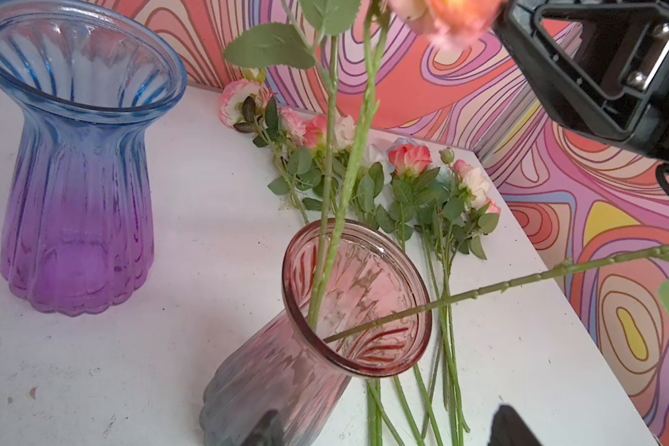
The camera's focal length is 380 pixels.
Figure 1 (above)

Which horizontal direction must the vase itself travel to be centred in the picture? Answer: right
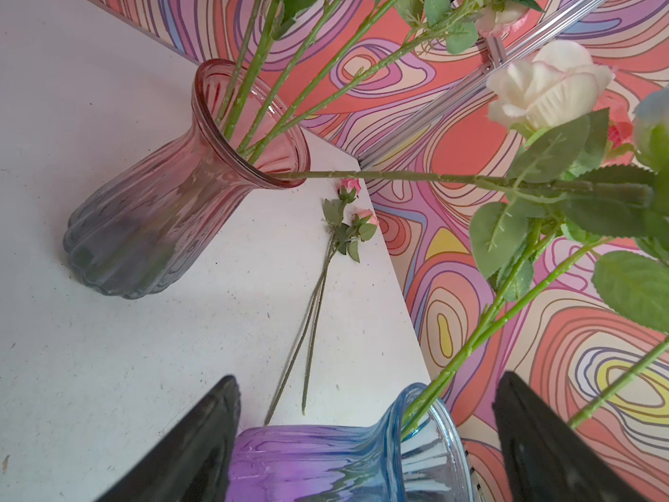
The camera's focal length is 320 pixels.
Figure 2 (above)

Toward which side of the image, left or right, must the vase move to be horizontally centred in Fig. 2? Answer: right
